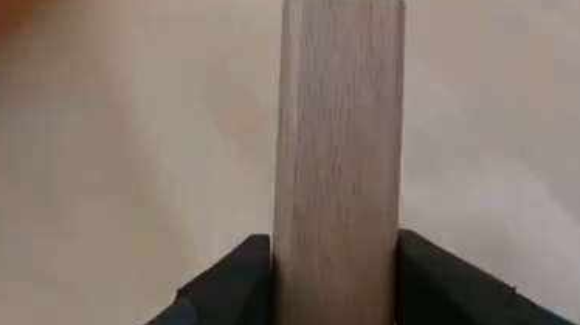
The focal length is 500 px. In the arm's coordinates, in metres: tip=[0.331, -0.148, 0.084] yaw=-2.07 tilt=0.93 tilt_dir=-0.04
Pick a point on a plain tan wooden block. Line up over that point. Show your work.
Plain tan wooden block: at (337, 180)
Spot straight below the gripper: (332, 251)
Offset right in the image: about 0.010 m
Offset up in the image: about 0.008 m
Image right, in the arm's axes = (cos(yaw), sin(yaw)) = (cos(-2.07), sin(-2.07)) = (-0.479, -0.878)
Image up, in the arm's axes = (-sin(yaw), cos(yaw)) = (0.878, -0.479)
Move = offset right * image right + offset up * image up = 0.010 * (-0.479, -0.878) + 0.008 * (0.878, -0.479) = (0.002, -0.013) m
Target = tip + move = (0.331, -0.148) + (0.002, -0.013) = (0.333, -0.161) m
Distance to move = sqrt(0.002^2 + (-0.013)^2) = 0.013 m
Already lined up (within 0.02 m)? 0.013 < 0.02, so yes
